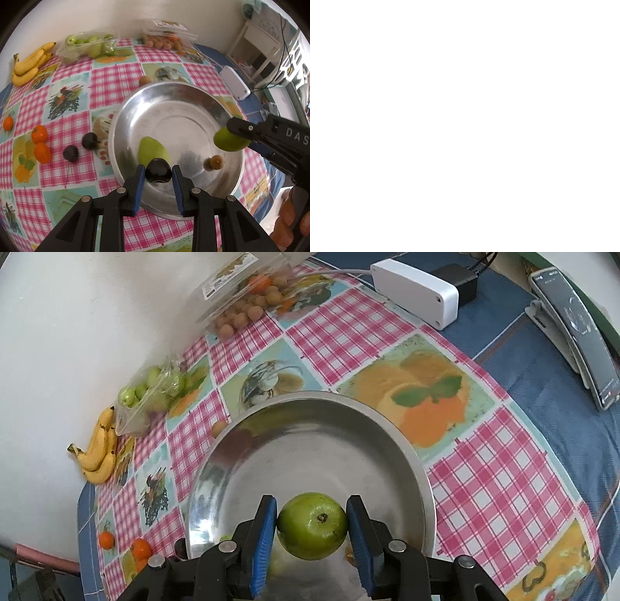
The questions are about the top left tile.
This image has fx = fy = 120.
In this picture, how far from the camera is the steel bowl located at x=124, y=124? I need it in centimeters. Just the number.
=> 17.4
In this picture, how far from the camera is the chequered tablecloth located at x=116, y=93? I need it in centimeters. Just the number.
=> 21.6
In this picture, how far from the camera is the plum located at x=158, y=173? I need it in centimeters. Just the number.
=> 11.7
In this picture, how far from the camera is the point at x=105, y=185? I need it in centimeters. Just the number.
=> 15.4
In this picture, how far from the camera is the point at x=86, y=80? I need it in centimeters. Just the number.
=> 21.5
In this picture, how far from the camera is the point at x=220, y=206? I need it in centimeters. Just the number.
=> 6.6
